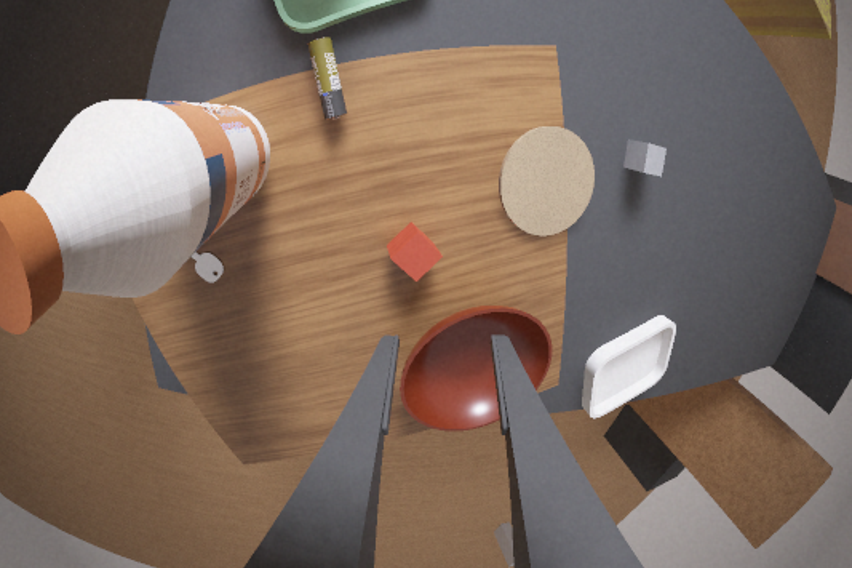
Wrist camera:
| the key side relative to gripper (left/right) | left |
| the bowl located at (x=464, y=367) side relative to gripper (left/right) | right |
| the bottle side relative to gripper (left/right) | left |
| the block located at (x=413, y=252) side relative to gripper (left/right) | left |
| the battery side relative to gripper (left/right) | left |
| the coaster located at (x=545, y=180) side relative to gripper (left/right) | right |
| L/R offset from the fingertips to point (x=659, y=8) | right: 200 millimetres |
